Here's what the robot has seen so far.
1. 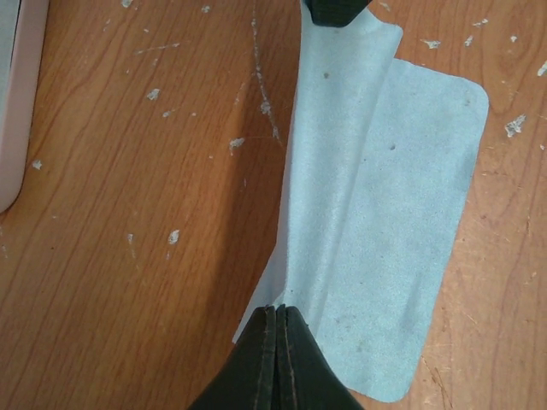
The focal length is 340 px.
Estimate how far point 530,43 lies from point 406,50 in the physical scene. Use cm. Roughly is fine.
6
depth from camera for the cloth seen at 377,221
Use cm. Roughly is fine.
14
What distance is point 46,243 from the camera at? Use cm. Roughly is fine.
14
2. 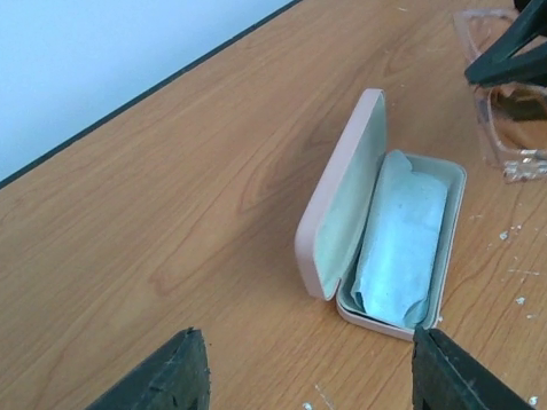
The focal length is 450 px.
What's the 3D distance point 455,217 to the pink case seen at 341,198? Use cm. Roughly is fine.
12
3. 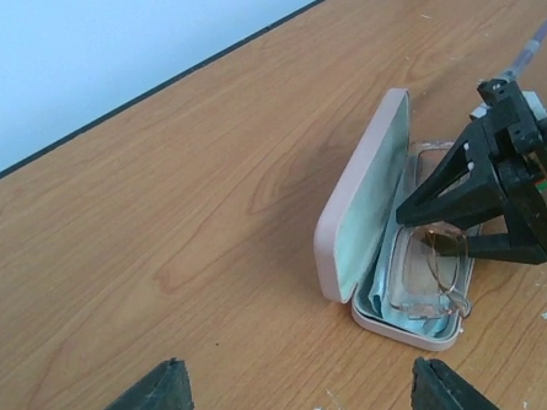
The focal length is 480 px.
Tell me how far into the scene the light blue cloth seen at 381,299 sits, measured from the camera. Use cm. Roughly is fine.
30
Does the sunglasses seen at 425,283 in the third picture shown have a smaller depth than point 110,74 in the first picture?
no
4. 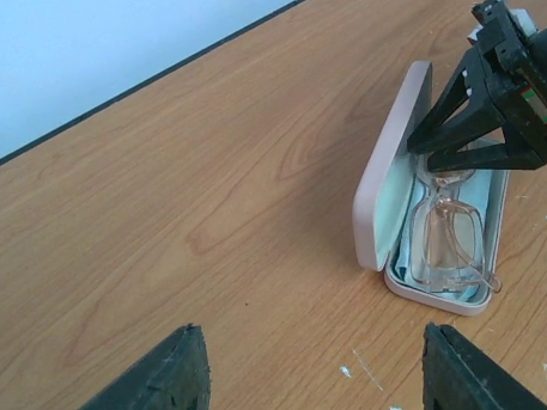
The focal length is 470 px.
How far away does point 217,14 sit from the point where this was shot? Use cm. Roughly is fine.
55
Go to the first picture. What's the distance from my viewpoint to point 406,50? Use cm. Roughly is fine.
16
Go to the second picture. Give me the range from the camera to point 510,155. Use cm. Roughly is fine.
23
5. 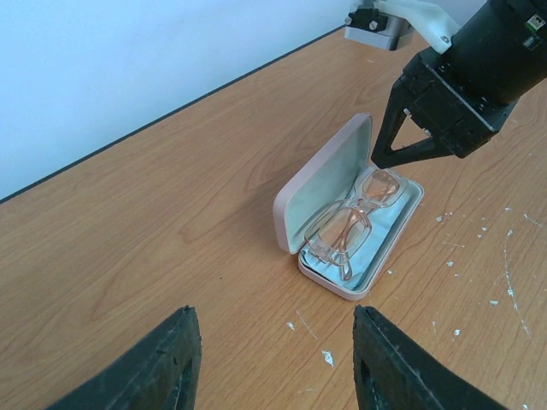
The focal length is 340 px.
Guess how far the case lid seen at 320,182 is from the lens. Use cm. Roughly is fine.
30
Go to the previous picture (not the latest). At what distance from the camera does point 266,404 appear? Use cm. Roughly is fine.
27
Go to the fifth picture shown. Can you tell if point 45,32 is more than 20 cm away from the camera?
yes
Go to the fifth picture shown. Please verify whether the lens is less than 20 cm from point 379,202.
no
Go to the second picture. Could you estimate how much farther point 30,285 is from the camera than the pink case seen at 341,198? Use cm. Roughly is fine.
7
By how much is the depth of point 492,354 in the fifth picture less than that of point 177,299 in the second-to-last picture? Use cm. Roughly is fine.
7
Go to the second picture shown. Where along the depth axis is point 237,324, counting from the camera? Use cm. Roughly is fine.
32
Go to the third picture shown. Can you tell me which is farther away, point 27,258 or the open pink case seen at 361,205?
point 27,258
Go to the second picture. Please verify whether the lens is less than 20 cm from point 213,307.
no
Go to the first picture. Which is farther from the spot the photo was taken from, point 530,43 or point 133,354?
point 530,43
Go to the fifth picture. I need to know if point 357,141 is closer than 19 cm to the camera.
no
